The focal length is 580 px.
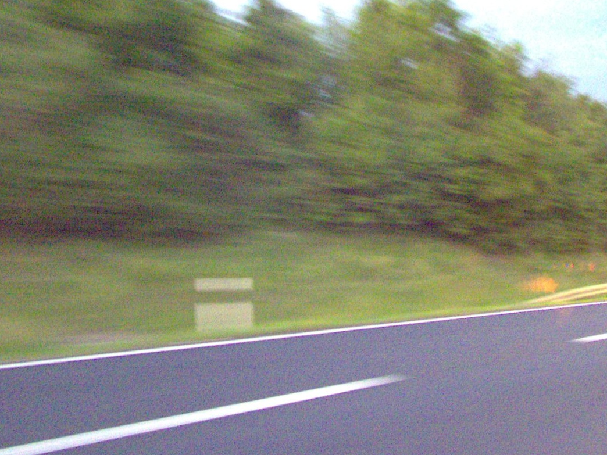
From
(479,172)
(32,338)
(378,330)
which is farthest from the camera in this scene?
(479,172)

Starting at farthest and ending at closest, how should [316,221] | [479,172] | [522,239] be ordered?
[522,239] → [479,172] → [316,221]

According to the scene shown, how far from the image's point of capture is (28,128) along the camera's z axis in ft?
44.3

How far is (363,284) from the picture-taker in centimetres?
1786

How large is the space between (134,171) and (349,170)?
739cm

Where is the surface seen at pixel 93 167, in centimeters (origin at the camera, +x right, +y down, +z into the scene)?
(-530, -145, 1463)

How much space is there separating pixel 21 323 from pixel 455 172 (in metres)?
16.6

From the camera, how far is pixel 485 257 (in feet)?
81.5

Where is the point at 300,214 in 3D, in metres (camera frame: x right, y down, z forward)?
(-0.10, -0.44, 20.04)

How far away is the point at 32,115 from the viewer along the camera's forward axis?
1438cm

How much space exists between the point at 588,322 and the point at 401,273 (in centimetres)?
754

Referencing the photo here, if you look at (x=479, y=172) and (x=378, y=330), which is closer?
(x=378, y=330)

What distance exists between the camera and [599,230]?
31.9m

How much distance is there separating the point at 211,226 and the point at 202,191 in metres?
1.64

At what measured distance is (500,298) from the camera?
19.9 m

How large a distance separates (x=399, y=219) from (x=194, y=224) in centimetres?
879

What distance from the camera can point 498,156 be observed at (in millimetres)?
23834

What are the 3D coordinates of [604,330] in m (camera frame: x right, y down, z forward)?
(6.12, 2.03, 11.66)

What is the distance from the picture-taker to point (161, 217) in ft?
51.3

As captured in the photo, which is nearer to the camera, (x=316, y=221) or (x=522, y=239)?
(x=316, y=221)

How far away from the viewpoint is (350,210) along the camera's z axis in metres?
23.4

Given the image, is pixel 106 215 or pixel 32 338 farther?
pixel 106 215

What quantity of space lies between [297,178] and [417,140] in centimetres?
528
